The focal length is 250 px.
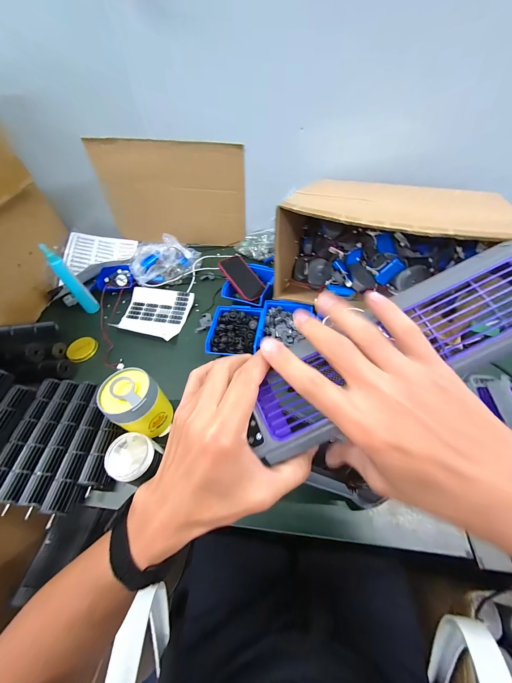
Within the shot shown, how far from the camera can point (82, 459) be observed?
0.45m

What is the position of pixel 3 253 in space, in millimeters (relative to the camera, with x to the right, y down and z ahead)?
(-671, -235, 667)

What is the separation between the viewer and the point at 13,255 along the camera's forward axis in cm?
69.2

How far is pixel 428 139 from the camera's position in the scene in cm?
104.5

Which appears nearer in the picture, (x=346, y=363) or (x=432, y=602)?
(x=346, y=363)

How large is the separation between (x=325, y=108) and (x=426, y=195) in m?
0.80

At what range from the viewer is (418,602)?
55.7cm

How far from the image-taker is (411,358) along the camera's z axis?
0.17 meters

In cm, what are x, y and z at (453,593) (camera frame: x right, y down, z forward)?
(40.5, 51.8, 51.5)

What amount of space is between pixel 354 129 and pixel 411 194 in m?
0.77

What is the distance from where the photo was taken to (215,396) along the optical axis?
0.20 m

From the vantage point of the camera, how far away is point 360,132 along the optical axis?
1068 millimetres

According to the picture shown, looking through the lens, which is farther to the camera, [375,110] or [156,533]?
[375,110]

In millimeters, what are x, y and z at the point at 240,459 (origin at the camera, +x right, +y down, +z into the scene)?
(-11, 85, 180)

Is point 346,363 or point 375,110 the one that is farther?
point 375,110

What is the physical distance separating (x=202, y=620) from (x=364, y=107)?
1619 mm

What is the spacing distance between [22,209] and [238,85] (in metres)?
0.71

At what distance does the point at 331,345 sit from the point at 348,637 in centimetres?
50.6

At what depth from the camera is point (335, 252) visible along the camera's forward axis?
0.67 m

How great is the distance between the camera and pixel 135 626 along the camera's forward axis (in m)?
0.39

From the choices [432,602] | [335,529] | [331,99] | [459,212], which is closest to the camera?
[335,529]

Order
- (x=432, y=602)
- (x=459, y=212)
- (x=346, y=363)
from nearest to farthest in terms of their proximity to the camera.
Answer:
(x=346, y=363)
(x=459, y=212)
(x=432, y=602)

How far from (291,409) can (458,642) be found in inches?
23.28
